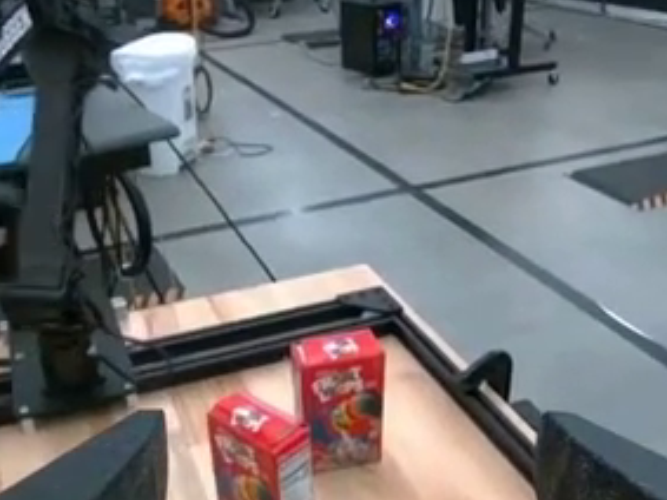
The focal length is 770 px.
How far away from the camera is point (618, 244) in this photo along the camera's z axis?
3025mm

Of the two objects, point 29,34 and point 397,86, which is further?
point 397,86

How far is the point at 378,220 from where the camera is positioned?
331.7 centimetres

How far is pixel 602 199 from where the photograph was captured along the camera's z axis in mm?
3443

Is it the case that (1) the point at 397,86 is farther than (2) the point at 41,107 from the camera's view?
Yes

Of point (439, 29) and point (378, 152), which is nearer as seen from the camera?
point (378, 152)

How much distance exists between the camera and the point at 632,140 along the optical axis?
4.128m

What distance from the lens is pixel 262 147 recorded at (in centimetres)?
426.0

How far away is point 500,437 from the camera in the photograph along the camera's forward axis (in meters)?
0.706

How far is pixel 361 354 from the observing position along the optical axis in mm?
644

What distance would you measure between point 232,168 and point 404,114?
1.265 meters

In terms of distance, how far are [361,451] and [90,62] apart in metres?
0.460

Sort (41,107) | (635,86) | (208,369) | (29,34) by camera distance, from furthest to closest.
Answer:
(635,86)
(208,369)
(41,107)
(29,34)

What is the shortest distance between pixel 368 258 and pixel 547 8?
4.847 m

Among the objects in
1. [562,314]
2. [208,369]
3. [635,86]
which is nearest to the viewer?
[208,369]

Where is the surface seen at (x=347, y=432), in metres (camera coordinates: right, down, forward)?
(0.012, 0.163, 0.672)

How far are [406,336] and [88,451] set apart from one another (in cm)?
80.0

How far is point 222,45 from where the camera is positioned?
6.424 m

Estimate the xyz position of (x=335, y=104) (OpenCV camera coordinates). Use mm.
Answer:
(4, -903, 4943)

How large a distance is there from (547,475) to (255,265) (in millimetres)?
2864

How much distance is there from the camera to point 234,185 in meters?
3.752

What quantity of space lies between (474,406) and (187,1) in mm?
6128

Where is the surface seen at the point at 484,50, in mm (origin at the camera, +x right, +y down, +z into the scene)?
(957, -1268, 5116)
